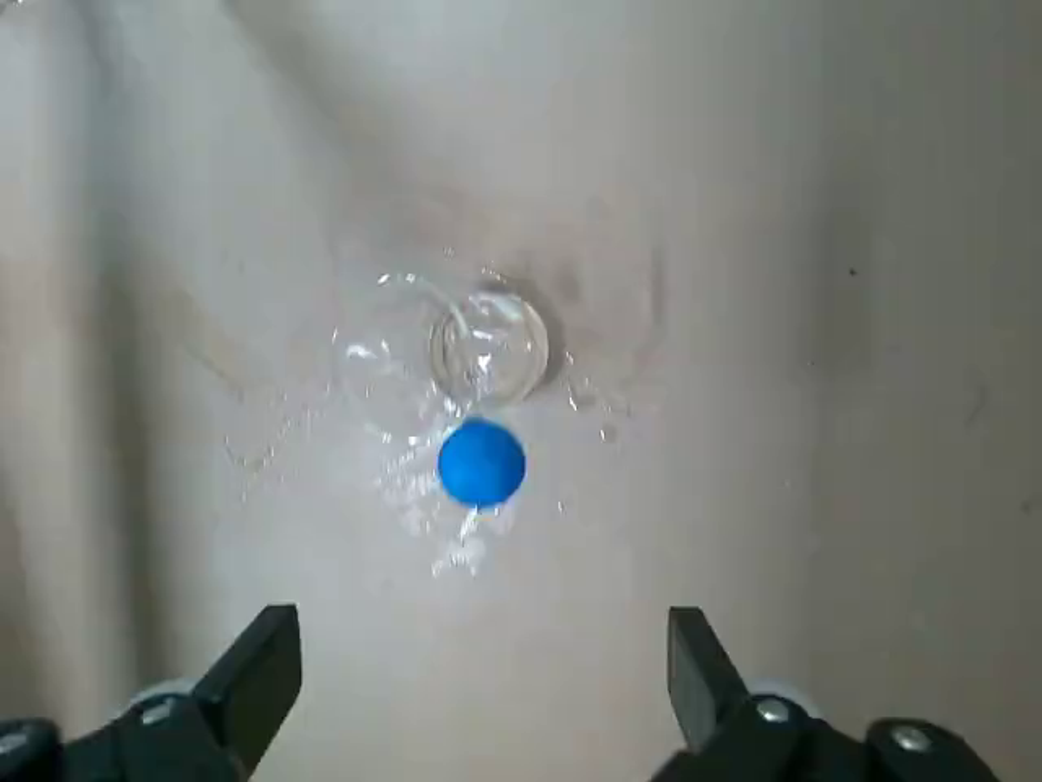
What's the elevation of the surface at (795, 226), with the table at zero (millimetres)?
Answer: 0
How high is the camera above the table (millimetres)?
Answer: 412
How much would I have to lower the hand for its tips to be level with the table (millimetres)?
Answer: 278
